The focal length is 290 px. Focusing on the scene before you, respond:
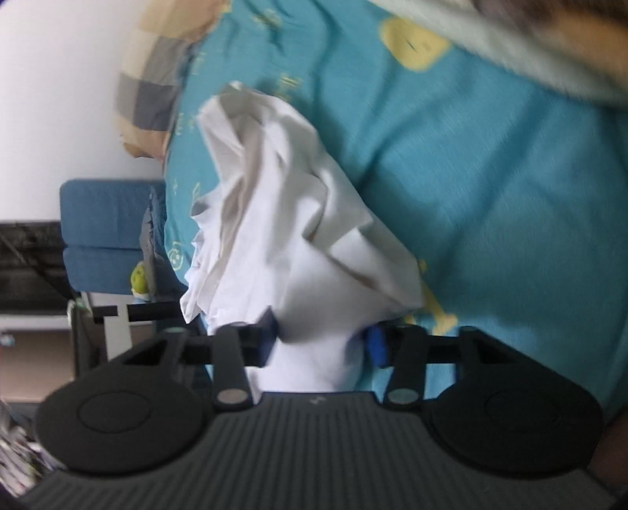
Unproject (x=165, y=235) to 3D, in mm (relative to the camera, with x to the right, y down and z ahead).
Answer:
(-438, -24, 757)

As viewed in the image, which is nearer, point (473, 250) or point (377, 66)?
point (473, 250)

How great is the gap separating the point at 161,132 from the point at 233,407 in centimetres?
104.1

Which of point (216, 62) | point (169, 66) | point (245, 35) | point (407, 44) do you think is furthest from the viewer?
point (169, 66)

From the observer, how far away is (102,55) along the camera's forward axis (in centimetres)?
75.4

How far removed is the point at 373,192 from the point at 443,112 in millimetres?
76

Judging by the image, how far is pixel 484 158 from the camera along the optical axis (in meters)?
0.14

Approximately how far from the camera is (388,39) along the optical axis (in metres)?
0.20

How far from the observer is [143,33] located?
691 mm

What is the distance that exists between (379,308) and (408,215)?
0.08m

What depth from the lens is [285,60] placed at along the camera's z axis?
1.059 ft

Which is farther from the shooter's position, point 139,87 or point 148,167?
point 148,167

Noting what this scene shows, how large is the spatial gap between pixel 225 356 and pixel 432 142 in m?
0.17

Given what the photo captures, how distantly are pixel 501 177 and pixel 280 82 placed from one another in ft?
0.94

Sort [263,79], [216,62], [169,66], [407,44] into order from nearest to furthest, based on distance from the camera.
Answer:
1. [407,44]
2. [263,79]
3. [216,62]
4. [169,66]

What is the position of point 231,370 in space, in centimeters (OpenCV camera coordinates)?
(-2.2, 3.2, 6.7)

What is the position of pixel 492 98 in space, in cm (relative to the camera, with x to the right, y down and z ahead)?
(10.4, -8.8, 13.7)

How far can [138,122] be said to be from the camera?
0.84 metres

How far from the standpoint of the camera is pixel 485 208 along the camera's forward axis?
14.5 cm

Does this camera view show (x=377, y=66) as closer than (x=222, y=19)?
Yes

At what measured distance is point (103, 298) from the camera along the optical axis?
1.53 m

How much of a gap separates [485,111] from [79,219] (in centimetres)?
164.4

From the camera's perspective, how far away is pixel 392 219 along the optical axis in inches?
7.67
